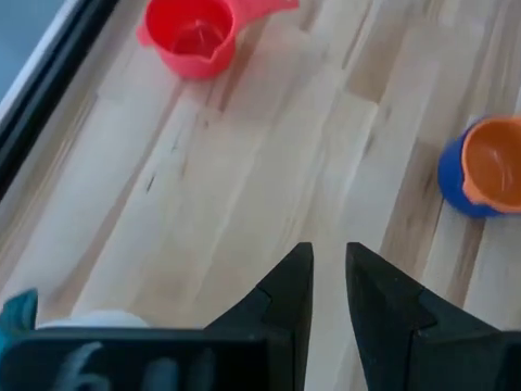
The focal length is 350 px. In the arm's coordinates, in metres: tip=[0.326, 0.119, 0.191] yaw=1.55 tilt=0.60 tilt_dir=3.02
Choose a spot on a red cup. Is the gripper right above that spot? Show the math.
Red cup: pixel (191, 27)
Spot straight below the gripper: (299, 279)
Gap right in the picture ≈ -0.103 m
Gap up in the picture ≈ 0.234 m
Picture right, in the arm's axes = (cos(yaw), sin(yaw)) = (cos(1.55), sin(1.55)) = (0.021, 1.000)
Picture up, in the arm's axes = (-sin(yaw), cos(yaw)) = (-1.000, 0.021)
Move = gap right * picture right + gap up * picture up = -0.103 * (0.021, 1.000) + 0.234 * (-1.000, 0.021) = (-0.236, -0.098) m
New position = tip + move = (0.326, 0.119) + (-0.236, -0.098) = (0.090, 0.021) m
Distance to move = sqrt((-0.236)^2 + (-0.098)^2) = 0.256 m
Lined up (within 0.02 m)? 0.256 >= 0.02, so no
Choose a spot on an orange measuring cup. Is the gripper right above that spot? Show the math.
Orange measuring cup: pixel (499, 164)
Spot straight below the gripper: (299, 279)
Gap right in the picture ≈ 0.194 m
Gap up in the picture ≈ 0.106 m
Picture right, in the arm's axes = (cos(yaw), sin(yaw)) = (cos(1.55), sin(1.55)) = (0.021, 1.000)
Picture up, in the arm's axes = (-sin(yaw), cos(yaw)) = (-1.000, 0.021)
Move = gap right * picture right + gap up * picture up = 0.194 * (0.021, 1.000) + 0.106 * (-1.000, 0.021) = (-0.102, 0.196) m
New position = tip + move = (0.326, 0.119) + (-0.102, 0.196) = (0.224, 0.315) m
Distance to move = sqrt((-0.102)^2 + 0.196^2) = 0.221 m
Lined up (within 0.02 m)? 0.221 >= 0.02, so no
